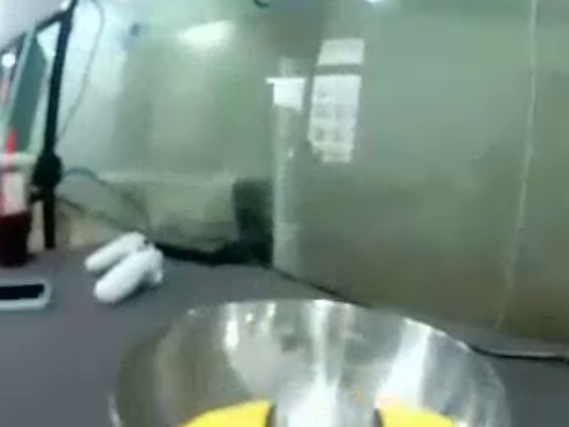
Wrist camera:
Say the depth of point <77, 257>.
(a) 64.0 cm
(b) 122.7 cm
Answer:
a
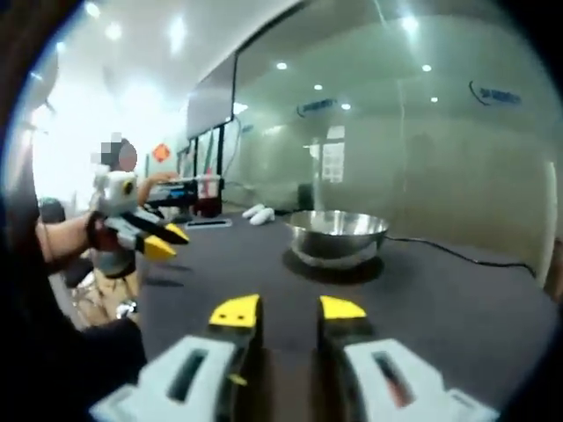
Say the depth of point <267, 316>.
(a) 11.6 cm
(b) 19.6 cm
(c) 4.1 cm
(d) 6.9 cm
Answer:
b
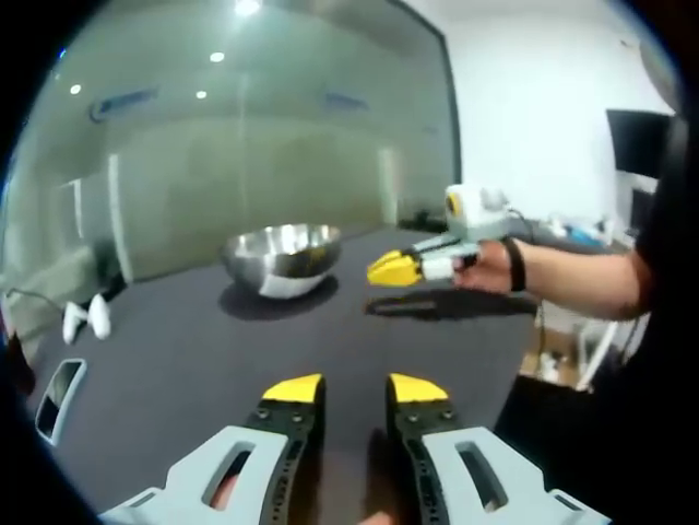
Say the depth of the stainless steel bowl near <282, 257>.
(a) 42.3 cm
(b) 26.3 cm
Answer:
b
